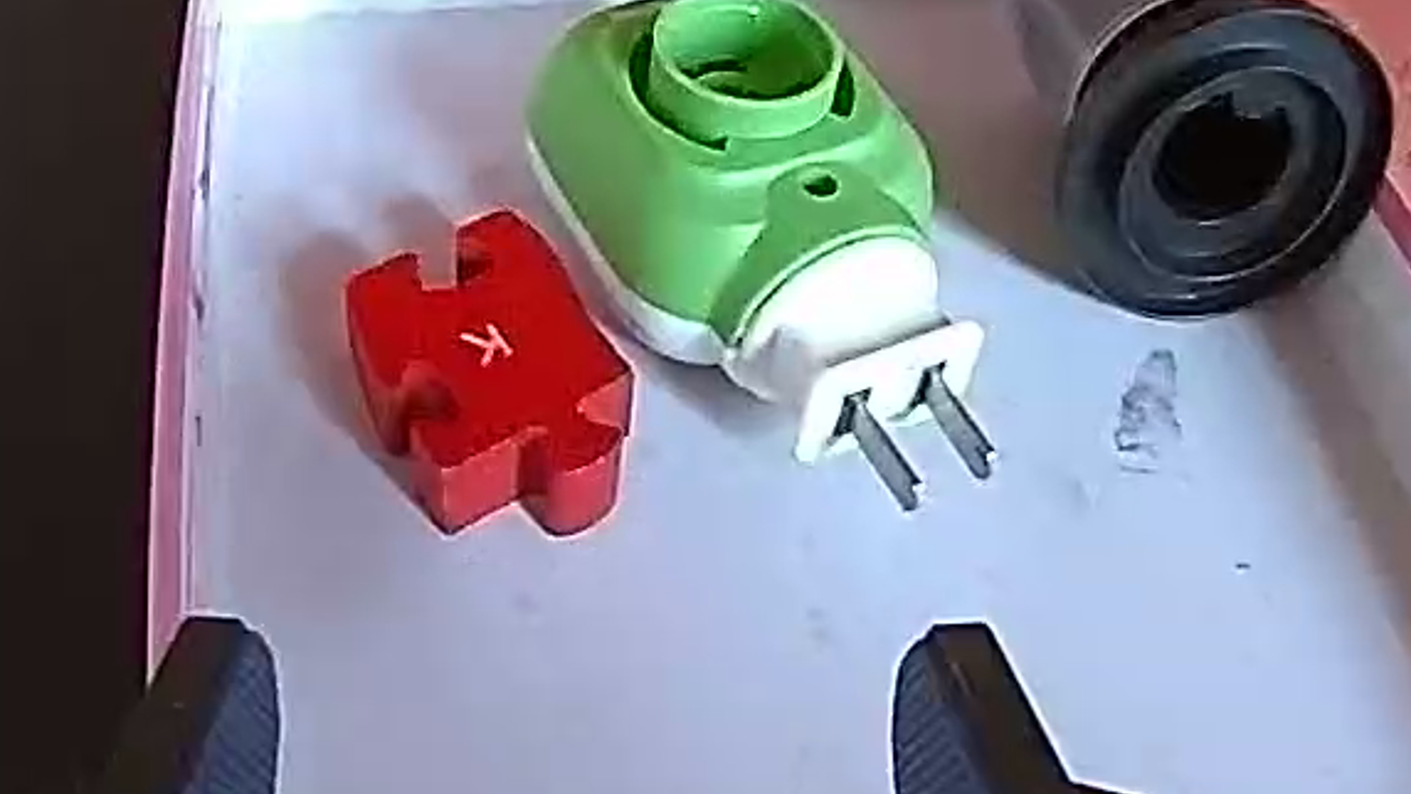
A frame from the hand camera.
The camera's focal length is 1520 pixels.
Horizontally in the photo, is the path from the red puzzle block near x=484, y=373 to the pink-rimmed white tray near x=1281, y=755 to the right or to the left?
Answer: Right.
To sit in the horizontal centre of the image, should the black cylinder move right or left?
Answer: Left.
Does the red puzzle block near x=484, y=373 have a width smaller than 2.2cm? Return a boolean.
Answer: False
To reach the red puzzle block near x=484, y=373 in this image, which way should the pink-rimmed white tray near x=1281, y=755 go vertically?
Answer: Up.
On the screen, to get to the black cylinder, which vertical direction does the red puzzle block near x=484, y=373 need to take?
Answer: Up.
